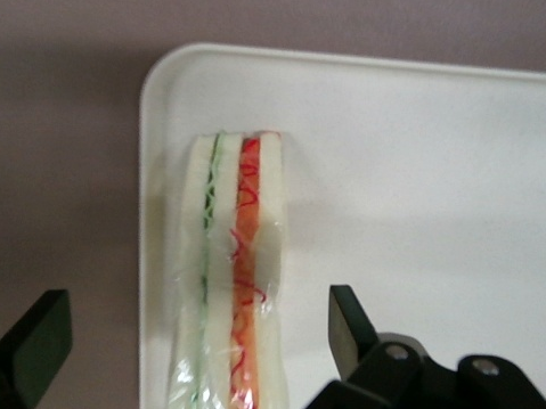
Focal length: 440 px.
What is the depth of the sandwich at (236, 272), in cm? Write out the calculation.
Physical span ≈ 4.6 cm
Opposite edges: (182, 272), (280, 272)
Span in pixels = 280 - 182 = 98 px
Distance = focal length × physical span / span in pixels = 440 × 4.6 / 98 = 20.7 cm
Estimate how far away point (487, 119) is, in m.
0.24
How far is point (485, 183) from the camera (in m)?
0.25
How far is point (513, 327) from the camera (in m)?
0.28
